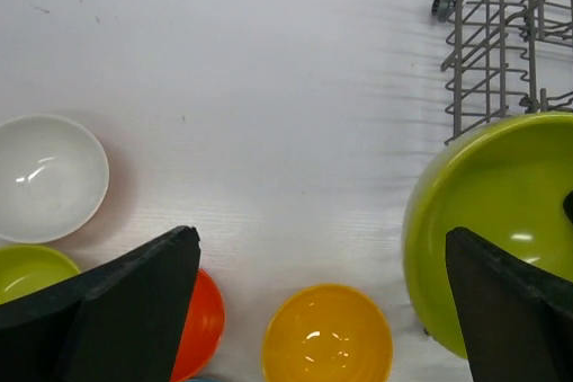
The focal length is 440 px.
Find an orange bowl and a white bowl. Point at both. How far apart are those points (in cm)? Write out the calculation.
Orange bowl: at (204, 327), depth ≈ 41.5 cm
White bowl: at (43, 171), depth ≈ 41.9 cm
Difference in the image plane ≈ 21.5 cm
Depth difference = 41.9 − 41.5 = 0.4 cm
Total distance = √(difference in the image plane² + depth difference²) = √(21.5² + 0.4²) = 21.5 cm
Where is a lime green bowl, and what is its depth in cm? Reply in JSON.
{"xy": [501, 183], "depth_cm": 19.5}
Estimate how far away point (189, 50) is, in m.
0.487
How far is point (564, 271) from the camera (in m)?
0.196
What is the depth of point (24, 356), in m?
0.067
